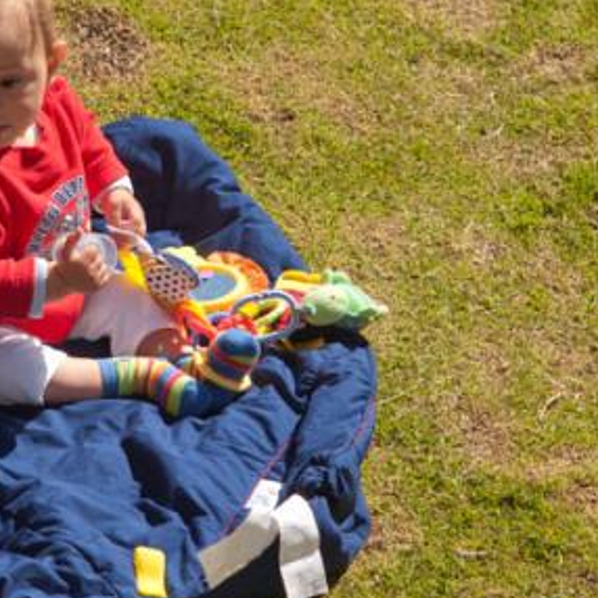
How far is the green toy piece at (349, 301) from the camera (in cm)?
534.8
